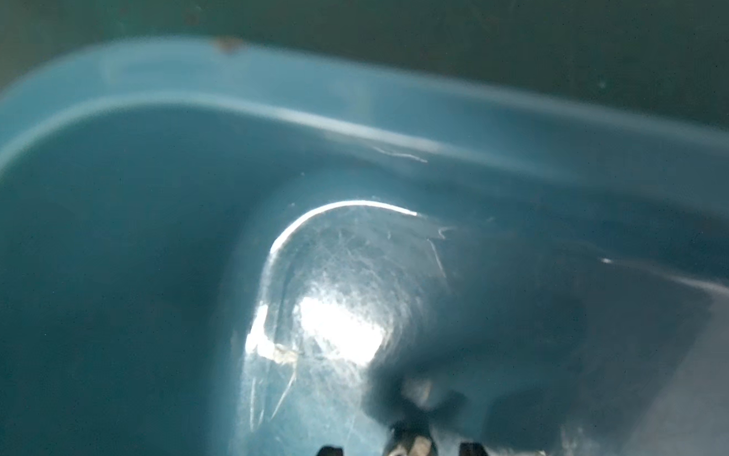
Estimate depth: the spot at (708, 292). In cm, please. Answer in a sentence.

From the lens, the spot at (708, 292) is about 8.8 cm away.

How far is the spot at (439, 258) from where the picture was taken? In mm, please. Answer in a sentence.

The spot at (439, 258) lies at roughly 103 mm from the camera.

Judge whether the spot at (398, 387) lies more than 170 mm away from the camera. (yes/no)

no

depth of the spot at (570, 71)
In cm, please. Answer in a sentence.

The distance between the lens and the spot at (570, 71) is 9.2 cm.

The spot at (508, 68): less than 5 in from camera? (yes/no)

yes

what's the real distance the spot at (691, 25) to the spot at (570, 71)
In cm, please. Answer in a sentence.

The estimated distance from the spot at (570, 71) to the spot at (691, 25) is 2.6 cm.

